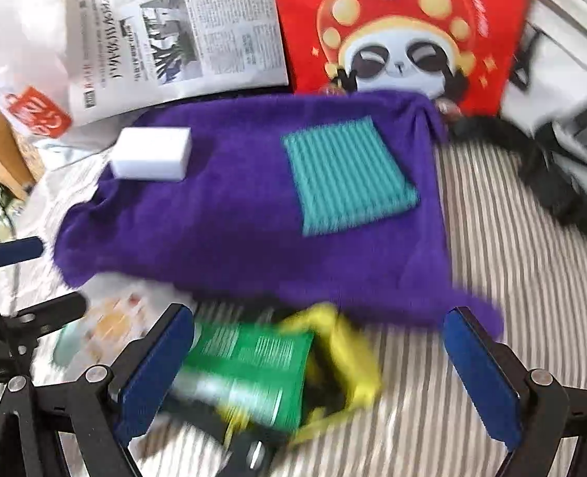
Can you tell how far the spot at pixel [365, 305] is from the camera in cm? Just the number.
19.0

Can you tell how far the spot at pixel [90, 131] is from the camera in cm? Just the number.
35.9

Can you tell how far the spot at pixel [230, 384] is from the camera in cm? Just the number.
18.1

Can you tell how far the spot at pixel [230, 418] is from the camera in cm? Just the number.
17.7

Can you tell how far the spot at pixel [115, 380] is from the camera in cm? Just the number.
6.9

